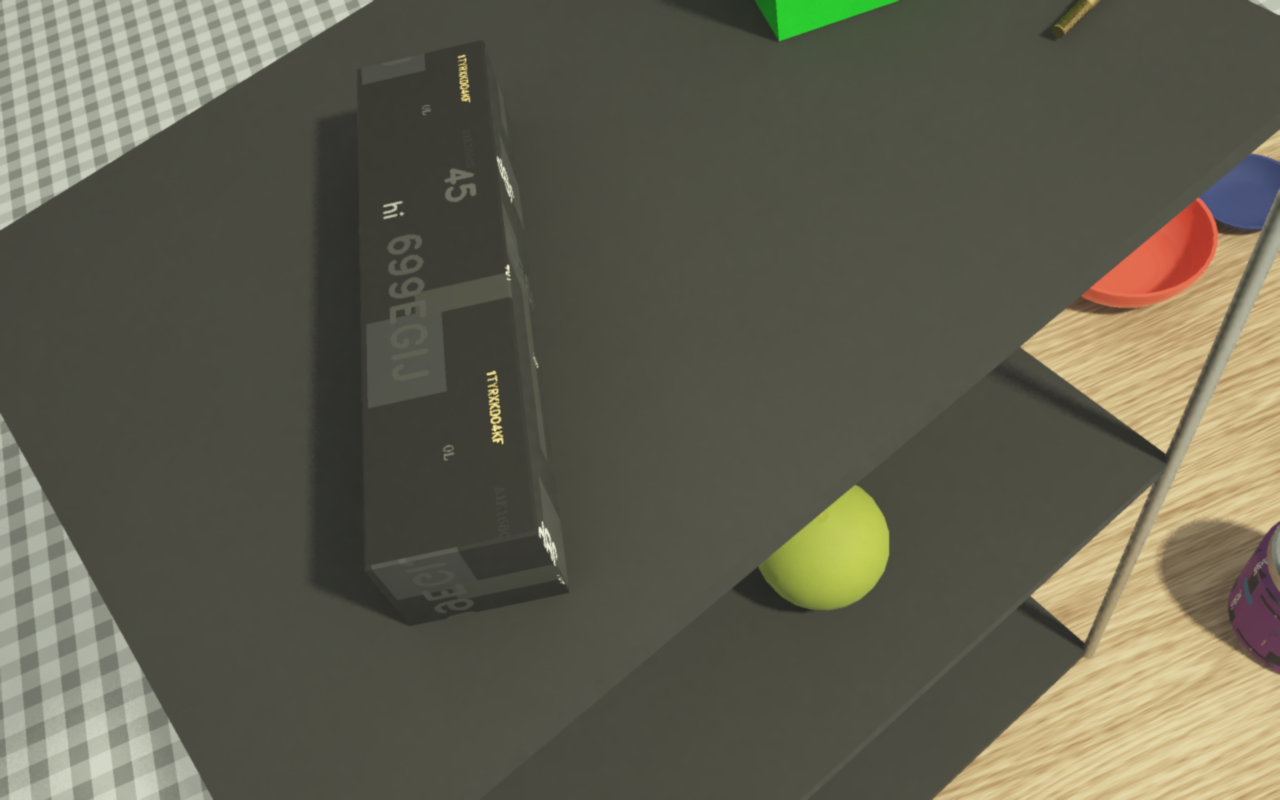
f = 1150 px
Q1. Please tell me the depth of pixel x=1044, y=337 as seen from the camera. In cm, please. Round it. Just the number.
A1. 94

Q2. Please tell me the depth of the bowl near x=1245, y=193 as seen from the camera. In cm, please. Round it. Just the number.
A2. 98

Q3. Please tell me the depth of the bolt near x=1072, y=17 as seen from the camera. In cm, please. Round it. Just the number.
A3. 38

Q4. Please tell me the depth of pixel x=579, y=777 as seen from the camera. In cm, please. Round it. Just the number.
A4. 54

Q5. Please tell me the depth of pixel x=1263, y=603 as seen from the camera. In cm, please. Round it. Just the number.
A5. 73

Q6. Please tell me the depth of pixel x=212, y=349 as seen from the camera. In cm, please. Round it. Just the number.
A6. 37

